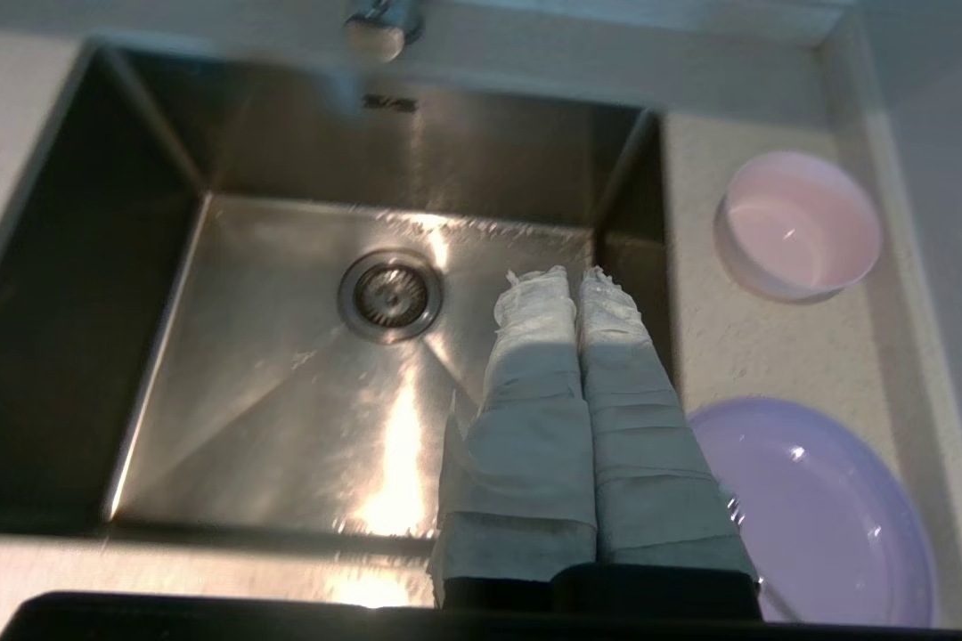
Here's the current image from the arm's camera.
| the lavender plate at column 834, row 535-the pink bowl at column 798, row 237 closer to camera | The lavender plate. |
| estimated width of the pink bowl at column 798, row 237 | 4.7 inches. |
